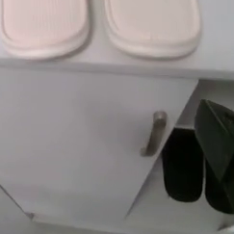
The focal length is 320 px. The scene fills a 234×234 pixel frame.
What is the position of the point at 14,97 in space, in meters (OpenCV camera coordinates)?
(-0.099, -0.019, 0.292)

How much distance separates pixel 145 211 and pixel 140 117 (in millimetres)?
620

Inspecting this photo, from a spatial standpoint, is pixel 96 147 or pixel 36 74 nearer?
pixel 36 74

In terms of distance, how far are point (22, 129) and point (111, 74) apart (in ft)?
0.484

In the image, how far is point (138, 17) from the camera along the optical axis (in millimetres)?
245

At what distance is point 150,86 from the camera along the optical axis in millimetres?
273

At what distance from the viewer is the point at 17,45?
23.1cm

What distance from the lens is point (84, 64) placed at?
0.817ft

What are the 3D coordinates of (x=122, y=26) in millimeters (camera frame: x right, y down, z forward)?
(3, -67, 240)

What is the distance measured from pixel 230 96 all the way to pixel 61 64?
34.9 cm

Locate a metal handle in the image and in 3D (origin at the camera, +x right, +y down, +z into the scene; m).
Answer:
(156, 133), at (0.038, 0.017, 0.332)

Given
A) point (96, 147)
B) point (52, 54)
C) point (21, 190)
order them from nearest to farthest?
point (52, 54) < point (96, 147) < point (21, 190)

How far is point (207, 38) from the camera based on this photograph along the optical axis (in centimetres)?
26.8

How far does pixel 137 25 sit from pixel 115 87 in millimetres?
57

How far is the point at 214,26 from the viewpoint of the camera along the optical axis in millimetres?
275

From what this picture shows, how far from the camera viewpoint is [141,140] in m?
0.361

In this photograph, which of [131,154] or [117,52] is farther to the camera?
[131,154]

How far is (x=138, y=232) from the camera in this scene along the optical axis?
98.1cm
